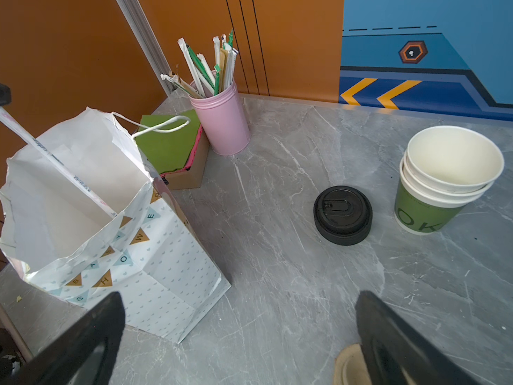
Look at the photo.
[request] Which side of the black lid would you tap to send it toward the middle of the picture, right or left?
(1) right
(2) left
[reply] (1) right
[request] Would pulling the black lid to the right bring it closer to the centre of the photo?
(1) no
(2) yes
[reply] (1) no
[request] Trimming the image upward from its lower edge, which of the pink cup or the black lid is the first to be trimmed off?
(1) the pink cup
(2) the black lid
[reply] (2) the black lid
